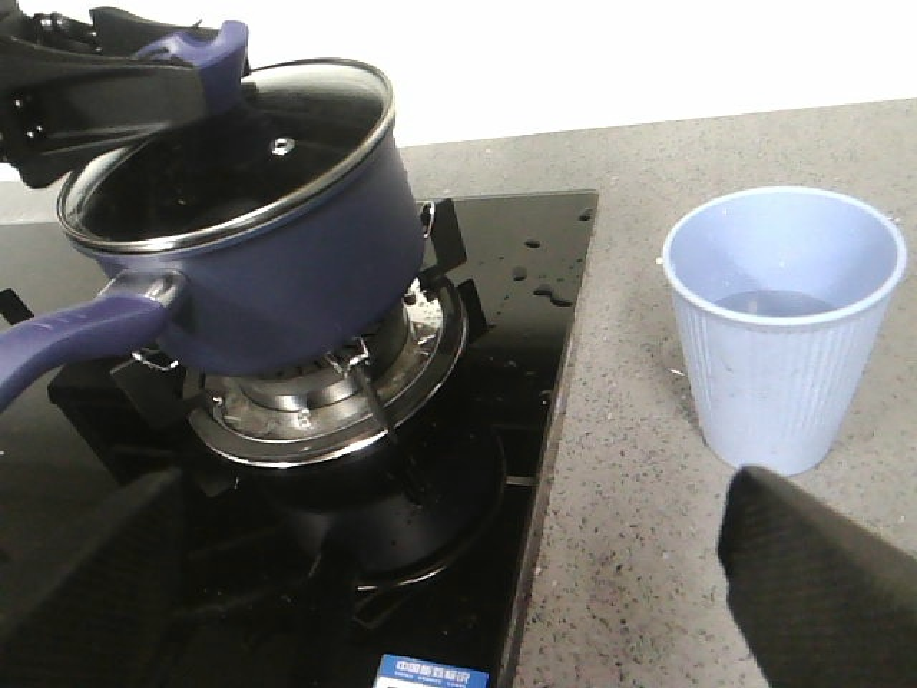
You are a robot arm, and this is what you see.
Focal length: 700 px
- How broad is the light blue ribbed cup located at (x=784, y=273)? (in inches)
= 3.0
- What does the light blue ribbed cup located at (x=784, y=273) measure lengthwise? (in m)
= 0.119
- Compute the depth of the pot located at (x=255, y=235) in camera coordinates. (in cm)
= 29.3
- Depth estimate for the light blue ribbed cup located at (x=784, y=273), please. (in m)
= 0.306
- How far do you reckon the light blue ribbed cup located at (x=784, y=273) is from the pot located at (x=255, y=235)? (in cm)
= 22.6
